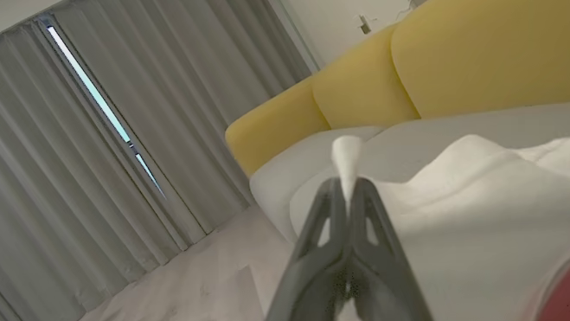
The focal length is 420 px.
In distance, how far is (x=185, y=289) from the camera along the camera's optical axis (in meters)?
2.476

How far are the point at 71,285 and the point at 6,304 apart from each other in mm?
447

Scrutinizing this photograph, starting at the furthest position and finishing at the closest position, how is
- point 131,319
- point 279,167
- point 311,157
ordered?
1. point 131,319
2. point 279,167
3. point 311,157

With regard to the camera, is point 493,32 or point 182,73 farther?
point 182,73

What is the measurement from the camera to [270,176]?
206.8cm

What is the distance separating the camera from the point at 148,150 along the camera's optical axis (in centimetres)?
345.4

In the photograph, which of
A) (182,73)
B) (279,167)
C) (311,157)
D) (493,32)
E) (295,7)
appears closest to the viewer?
(493,32)

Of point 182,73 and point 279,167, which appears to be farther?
point 182,73

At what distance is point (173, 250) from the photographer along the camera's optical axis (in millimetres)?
3490

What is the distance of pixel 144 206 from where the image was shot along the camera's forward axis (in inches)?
136.04

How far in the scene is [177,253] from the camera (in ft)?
11.449

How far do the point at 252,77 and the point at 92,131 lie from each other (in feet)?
4.167

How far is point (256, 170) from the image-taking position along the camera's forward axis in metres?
2.500

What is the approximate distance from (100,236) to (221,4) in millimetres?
2045

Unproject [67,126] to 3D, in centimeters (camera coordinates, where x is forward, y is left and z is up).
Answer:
(336.5, 159.9, 25.2)

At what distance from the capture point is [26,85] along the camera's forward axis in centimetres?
331.5

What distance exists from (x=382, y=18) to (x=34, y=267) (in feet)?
10.078

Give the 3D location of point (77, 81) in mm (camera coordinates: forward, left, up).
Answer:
(3371, 1537, 590)

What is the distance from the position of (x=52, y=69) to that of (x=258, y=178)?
2042 mm

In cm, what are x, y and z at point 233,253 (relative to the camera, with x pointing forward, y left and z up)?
(256.8, 29.9, -55.2)

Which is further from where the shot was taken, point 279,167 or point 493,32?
point 279,167

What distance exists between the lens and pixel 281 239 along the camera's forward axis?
2.292 m

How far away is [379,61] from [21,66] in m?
2.858
